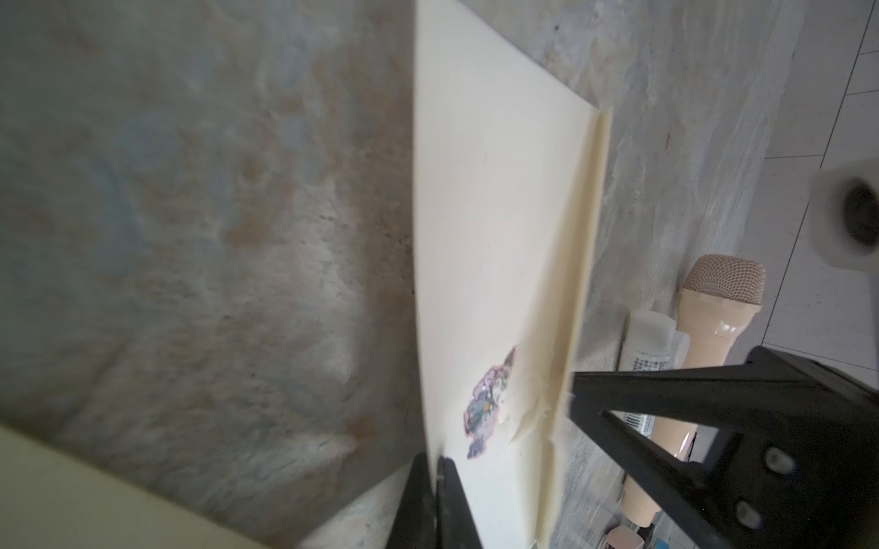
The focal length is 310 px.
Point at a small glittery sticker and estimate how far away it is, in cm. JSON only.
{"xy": [480, 416], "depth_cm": 11.2}
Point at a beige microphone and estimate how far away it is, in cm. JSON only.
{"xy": [721, 292], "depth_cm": 23.0}
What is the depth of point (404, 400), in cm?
9.4
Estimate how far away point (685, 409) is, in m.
0.11
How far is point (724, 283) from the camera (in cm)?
23.0
